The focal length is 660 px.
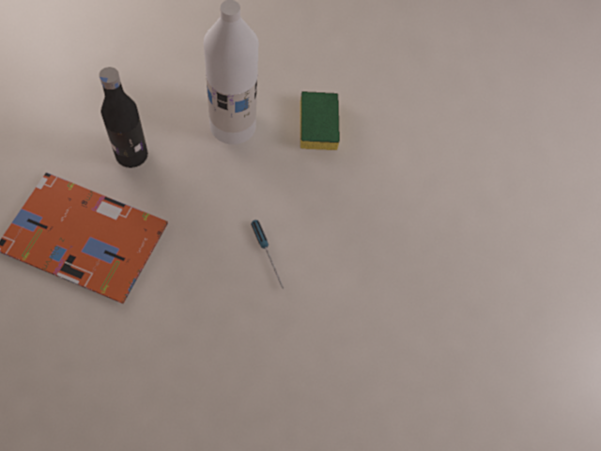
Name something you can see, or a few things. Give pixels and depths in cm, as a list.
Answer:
- sponge (319, 120): 124.7 cm
- bottle (122, 121): 108.2 cm
- screwdriver (263, 242): 115.0 cm

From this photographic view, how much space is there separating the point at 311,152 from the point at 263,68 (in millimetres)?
217

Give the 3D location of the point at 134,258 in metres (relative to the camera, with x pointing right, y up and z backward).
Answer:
(-0.282, -0.057, -1.125)

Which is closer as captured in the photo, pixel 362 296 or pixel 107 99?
pixel 107 99

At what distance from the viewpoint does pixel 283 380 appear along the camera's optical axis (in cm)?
106.6

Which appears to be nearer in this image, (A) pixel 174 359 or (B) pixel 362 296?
(A) pixel 174 359

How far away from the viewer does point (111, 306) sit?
1.095 m

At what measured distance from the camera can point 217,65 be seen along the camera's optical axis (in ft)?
3.439

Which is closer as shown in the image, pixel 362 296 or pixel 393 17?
pixel 362 296

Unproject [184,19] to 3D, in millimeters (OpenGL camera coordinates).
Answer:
(-240, 427, -1370)

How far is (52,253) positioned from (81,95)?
332 millimetres

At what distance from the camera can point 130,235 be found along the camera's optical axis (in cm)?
114.2

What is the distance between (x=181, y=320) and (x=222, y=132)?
35.6cm

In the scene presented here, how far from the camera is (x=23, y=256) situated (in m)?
1.110

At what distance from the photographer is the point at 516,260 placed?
119.2 centimetres

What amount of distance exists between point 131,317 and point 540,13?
1088mm

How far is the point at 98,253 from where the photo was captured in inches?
44.24

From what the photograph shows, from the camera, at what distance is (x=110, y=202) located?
1166 millimetres
